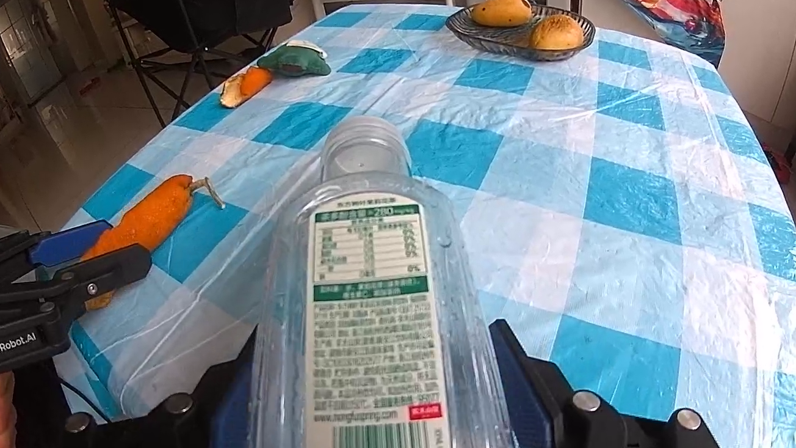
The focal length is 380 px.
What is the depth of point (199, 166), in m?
0.238
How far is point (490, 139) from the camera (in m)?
0.212
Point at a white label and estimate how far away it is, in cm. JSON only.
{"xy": [373, 358], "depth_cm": 8.5}
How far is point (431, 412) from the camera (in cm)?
7.6
